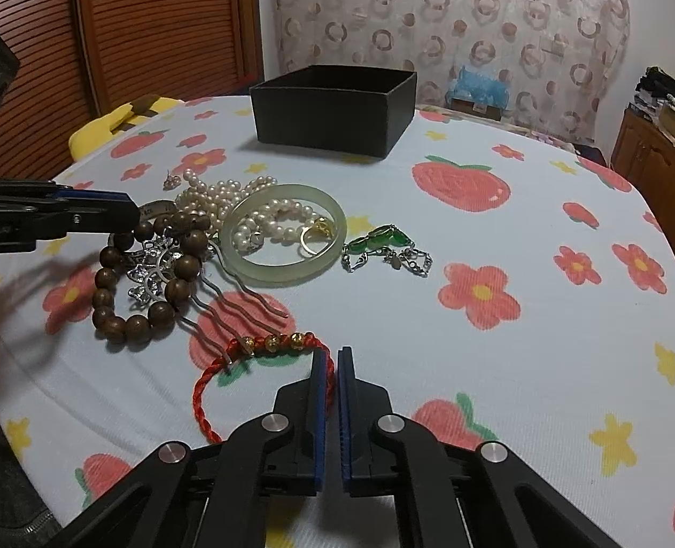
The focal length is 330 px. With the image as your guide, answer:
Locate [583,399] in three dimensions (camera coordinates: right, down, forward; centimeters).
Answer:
(11.2, 5.6, 11.0)

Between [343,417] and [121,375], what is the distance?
4.37 inches

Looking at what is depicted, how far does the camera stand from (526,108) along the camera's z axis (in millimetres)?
1611

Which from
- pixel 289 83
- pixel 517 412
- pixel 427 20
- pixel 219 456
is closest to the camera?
pixel 219 456

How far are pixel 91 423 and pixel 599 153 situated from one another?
1.62 metres

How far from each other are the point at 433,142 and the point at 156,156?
28.8 centimetres

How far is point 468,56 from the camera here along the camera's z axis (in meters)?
1.58

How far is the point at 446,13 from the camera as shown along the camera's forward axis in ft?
4.70

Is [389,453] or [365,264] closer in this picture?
[389,453]

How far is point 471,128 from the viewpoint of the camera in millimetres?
325

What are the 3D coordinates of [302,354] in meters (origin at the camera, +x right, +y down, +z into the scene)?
(-0.015, 0.034, 0.136)

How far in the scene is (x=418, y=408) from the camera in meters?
0.12

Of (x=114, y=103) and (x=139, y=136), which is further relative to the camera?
(x=114, y=103)

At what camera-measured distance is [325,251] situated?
0.17 m

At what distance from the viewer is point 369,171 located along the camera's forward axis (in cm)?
24.6

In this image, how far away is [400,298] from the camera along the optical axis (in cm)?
15.7

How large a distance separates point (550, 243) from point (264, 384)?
0.19 meters
